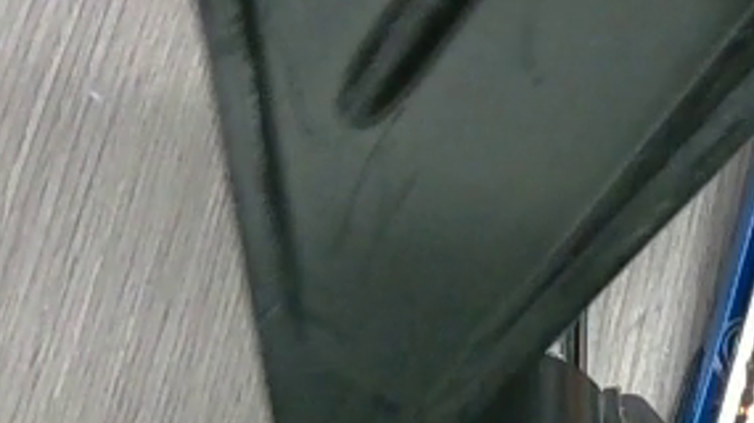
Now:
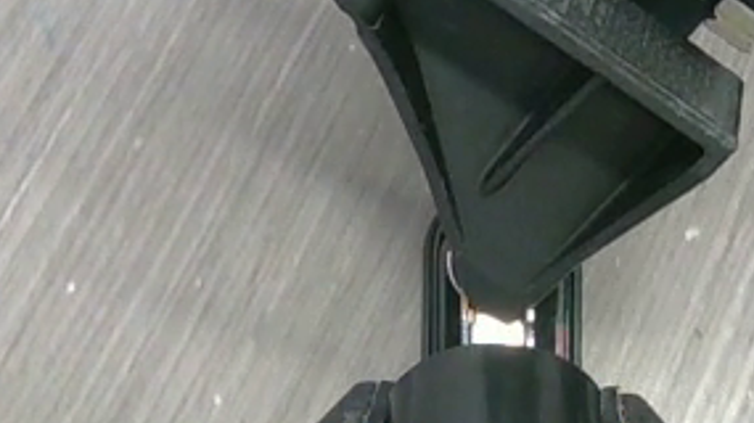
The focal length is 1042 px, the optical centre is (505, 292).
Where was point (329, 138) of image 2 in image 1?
[89, 198]
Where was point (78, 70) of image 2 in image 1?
out of view
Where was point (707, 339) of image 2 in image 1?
hidden
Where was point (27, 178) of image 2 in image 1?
out of view
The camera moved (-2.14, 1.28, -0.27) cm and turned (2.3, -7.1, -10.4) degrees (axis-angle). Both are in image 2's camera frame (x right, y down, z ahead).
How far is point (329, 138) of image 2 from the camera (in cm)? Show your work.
In image 1: (89, 198)
Lens distortion: small
Without the rotation = (89, 198) rotated by (-2.3, 7.1, 10.4) degrees = (252, 184)
Shift in x = 252 − 329 = -77 px
Pixels from centre = 252 − 505 = -253 px
Depth = (focal length × move right − pixels from centre × move ahead) ÷ shift = (1042 × (-2.14) − (-253) × (-0.27)) ÷ (-77) = (-2229.88 − 68.31) ÷ (-77) = -2298.19 ÷ (-77) = 29.8 cm
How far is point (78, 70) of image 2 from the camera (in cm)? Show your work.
In image 1: out of view, so can't triangulate
Depth ≈ 29.9 cm
